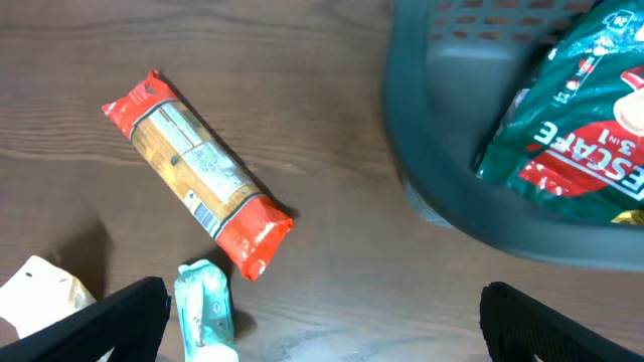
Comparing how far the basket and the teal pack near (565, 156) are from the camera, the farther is the basket.
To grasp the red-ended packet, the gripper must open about 7.9 cm.
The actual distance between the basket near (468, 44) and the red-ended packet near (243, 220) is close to 34.8 cm.
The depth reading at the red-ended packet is 37.1 cm.
